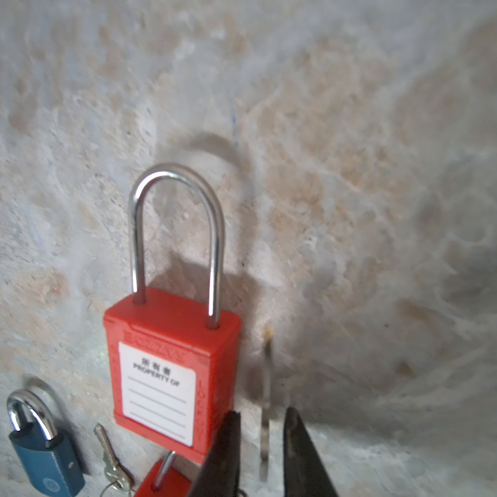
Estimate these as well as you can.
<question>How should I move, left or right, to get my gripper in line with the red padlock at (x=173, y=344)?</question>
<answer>Left</answer>
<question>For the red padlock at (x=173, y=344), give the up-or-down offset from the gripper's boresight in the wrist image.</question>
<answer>Up 3.4 centimeters</answer>
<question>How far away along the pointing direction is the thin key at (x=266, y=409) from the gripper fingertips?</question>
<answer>0.8 centimeters</answer>
